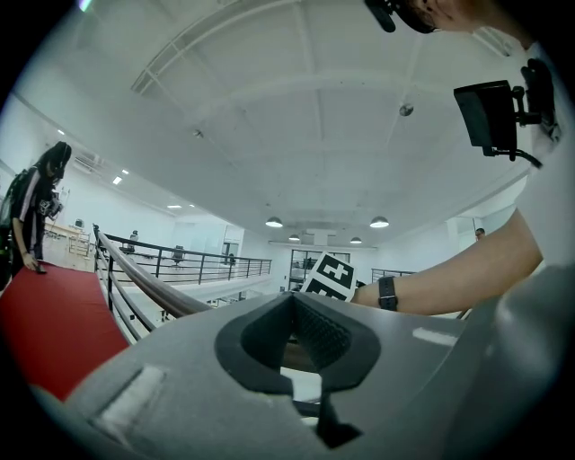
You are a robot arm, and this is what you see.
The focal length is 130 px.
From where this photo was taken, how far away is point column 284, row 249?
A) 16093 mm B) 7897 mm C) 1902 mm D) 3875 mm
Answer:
B)
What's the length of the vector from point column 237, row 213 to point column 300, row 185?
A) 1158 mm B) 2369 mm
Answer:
B)
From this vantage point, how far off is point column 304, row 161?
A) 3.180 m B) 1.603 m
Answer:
A)
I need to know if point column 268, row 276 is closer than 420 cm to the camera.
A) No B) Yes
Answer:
A)
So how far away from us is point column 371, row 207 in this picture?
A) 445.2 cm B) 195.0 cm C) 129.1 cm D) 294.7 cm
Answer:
A)
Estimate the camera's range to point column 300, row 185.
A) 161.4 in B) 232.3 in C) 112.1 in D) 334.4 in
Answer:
A)
